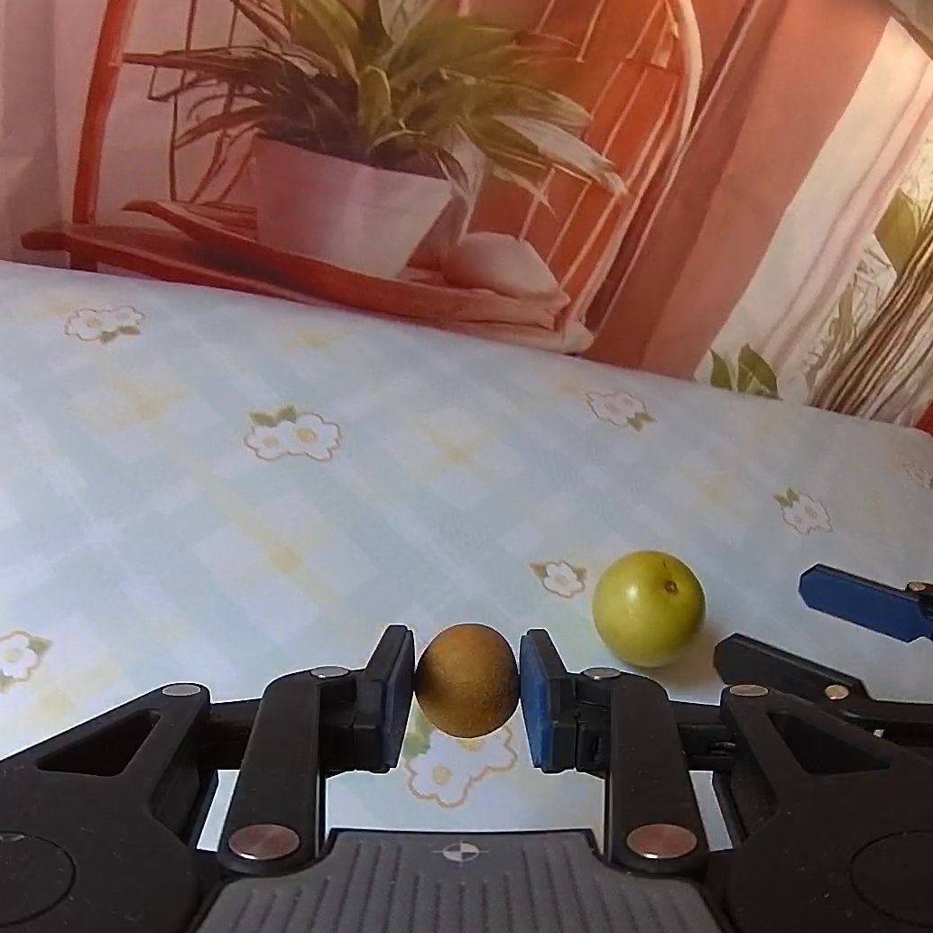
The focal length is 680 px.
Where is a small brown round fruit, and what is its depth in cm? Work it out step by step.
Location: (467, 685)
Endpoints: (466, 623), (466, 737)
Size in the image = 737 - 623 = 114 px
Actual size: about 2.4 cm
Depth = focal length * actual size / size in the image = 680 * 2.4 / 114 = 14.3 cm
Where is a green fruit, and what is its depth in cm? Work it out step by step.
Location: (648, 604)
Endpoints: (608, 646), (688, 566)
Size in the image = sqrt((688 - 608)^2 + (646 - 566)^2) = 113 px
Actual size: about 4.5 cm
Depth = focal length * actual size / size in the image = 680 * 4.5 / 113 = 27.1 cm
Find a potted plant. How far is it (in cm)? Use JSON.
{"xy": [383, 111], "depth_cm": 39.1}
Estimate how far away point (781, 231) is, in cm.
47.2
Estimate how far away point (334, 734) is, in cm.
9.8
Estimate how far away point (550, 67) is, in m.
0.372
